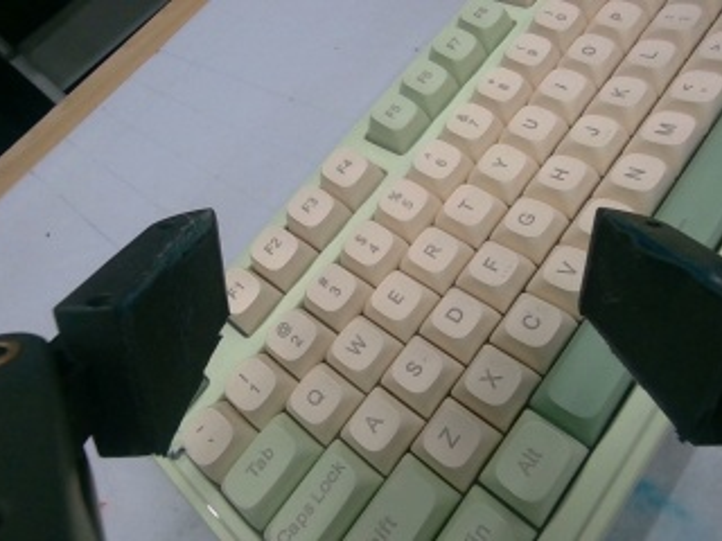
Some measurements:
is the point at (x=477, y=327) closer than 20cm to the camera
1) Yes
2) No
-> 1)
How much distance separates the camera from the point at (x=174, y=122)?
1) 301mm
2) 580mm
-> 1)
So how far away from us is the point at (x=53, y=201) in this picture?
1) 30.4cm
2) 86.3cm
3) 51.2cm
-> 1)
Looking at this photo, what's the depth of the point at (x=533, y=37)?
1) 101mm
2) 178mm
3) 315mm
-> 2)
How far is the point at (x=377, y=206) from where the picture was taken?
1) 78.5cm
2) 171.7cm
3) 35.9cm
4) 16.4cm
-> 4)
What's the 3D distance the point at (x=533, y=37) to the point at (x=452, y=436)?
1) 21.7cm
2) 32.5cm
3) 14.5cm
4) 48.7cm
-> 3)
